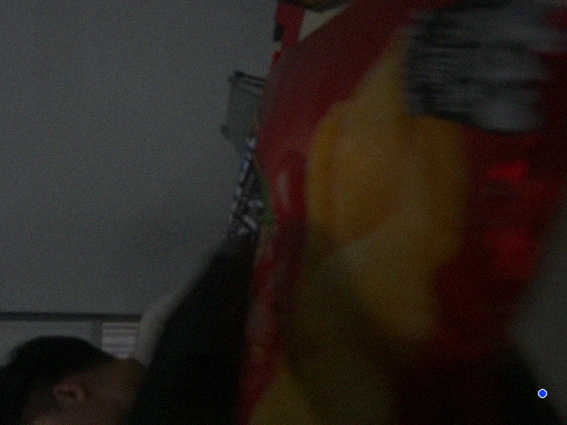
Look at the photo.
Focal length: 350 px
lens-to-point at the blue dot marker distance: 6 cm
